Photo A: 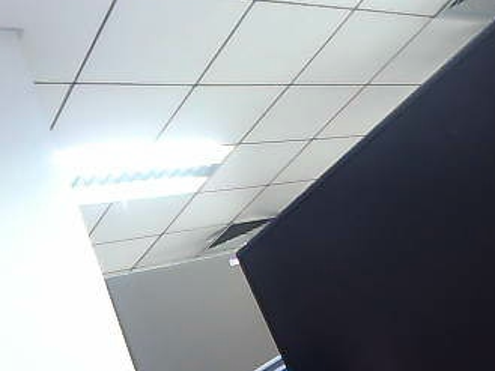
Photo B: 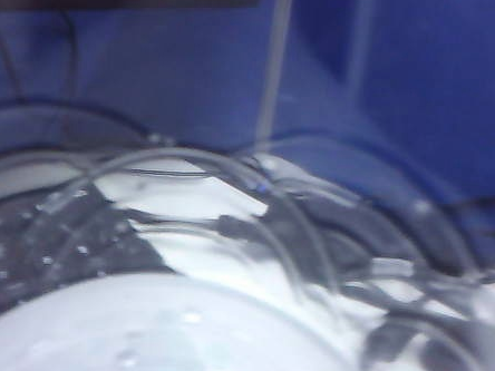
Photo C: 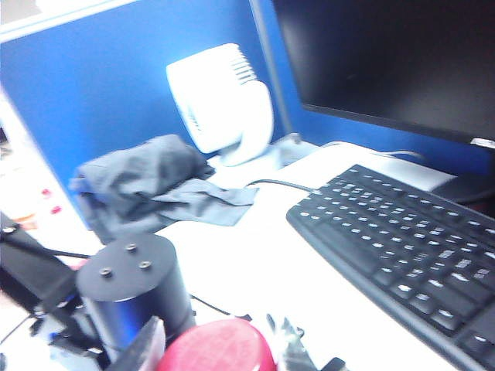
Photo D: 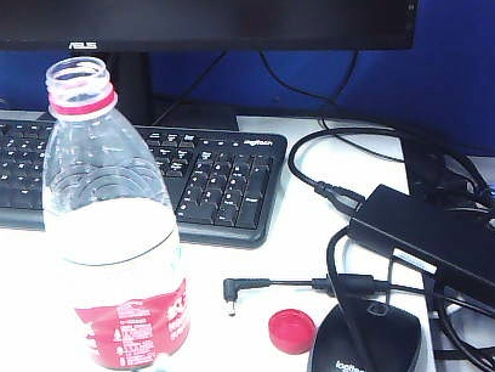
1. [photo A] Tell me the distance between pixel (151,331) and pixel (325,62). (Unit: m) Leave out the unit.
1.97
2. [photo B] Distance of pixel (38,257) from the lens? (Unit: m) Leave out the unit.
0.23
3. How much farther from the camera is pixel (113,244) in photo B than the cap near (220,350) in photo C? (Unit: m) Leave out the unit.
0.16
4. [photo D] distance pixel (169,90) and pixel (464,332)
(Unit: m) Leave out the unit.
0.44
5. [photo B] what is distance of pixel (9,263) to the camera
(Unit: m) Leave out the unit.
0.22
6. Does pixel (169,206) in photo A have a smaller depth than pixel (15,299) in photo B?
no
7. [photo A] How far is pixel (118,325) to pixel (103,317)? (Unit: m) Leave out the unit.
0.05
